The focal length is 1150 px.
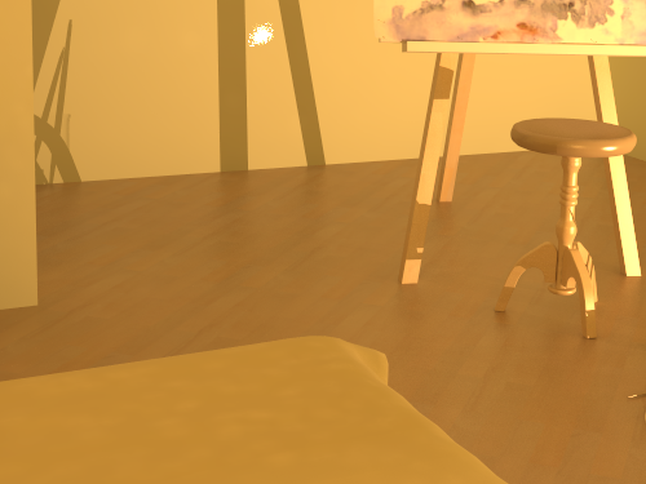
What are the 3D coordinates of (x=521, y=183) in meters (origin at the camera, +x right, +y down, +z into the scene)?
(0.85, -0.25, 4.85)

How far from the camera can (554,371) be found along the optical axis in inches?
114

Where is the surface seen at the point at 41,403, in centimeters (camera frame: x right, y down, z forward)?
(-39, 22, 167)

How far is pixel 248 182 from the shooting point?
475 centimetres

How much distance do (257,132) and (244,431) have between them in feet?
11.3

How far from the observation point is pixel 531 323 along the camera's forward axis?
3.22 meters

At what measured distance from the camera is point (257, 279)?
140 inches

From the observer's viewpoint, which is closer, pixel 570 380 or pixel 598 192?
pixel 570 380

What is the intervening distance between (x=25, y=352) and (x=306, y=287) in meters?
0.88

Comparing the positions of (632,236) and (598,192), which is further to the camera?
(598,192)

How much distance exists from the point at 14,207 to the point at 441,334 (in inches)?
47.4

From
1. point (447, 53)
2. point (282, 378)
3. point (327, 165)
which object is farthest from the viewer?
point (327, 165)

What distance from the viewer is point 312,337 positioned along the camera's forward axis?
1916 millimetres

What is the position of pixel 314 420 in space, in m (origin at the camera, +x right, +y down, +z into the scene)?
(-0.01, 0.25, 1.62)

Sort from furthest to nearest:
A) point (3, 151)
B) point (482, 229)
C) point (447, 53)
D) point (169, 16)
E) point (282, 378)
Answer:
point (169, 16) → point (482, 229) → point (447, 53) → point (3, 151) → point (282, 378)

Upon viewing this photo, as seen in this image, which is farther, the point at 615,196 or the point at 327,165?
the point at 327,165

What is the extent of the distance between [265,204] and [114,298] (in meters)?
1.16

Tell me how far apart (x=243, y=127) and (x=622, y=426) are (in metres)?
2.68

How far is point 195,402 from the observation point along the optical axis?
65.9 inches

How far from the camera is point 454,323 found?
10.5 feet

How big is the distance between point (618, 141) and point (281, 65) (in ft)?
7.16

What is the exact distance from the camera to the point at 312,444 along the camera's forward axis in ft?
5.08

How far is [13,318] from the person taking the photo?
3196mm
